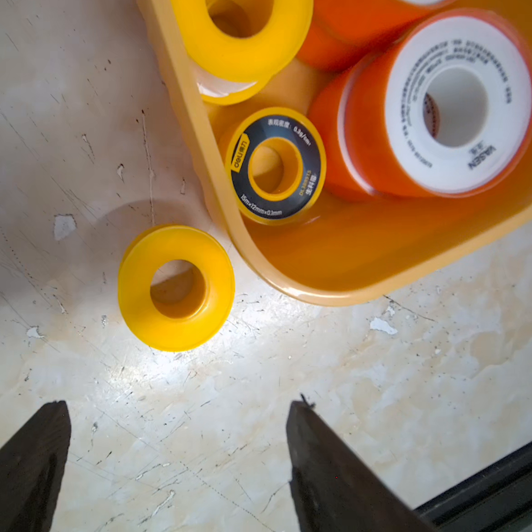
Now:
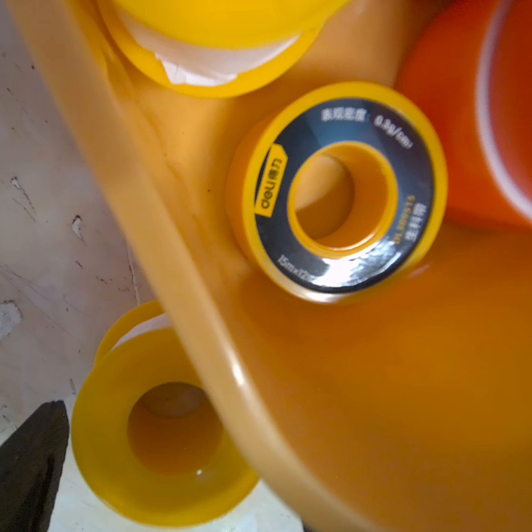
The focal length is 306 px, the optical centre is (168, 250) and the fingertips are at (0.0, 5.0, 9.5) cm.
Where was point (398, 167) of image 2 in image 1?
[303, 154]
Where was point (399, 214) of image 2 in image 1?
[303, 179]
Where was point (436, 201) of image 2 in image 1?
[321, 175]
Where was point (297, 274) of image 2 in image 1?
[250, 206]
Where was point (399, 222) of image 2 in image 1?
[303, 184]
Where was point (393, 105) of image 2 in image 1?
[302, 122]
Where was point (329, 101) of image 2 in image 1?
[272, 115]
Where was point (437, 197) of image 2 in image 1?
[321, 173]
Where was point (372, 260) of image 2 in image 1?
[289, 202]
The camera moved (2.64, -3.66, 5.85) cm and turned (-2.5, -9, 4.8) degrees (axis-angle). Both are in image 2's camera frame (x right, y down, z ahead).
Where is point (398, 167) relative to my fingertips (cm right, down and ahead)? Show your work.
In image 1: (303, 154)
Lens distortion: small, but non-square pixels can throw off triangulation
Estimated depth ~ 7.9 cm
Right of the camera ~ 6.0 cm
Down from the camera ~ -2.0 cm
Offset = (right, down, depth) - fingertips = (6.0, -2.0, 7.9) - (0.0, 5.0, 9.5) = (6.0, -7.0, -1.6) cm
Between the fingers? no
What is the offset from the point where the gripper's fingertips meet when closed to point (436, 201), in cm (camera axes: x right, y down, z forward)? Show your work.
In image 1: (321, 175)
Lens distortion: small, but non-square pixels can throw off triangulation
Estimated depth ~ 8.0 cm
Right of the camera = (x - centre x) * depth / focal length = (436 - 168) * 8.0 / 306 = 7.0 cm
Down from the camera = (y - centre y) * depth / focal length = (201 - 250) * 8.0 / 306 = -1.3 cm
Offset = (right, down, depth) - fingertips = (7.0, -1.3, 8.0) - (0.0, 5.0, 9.5) = (7.0, -6.3, -1.5) cm
Between the fingers? no
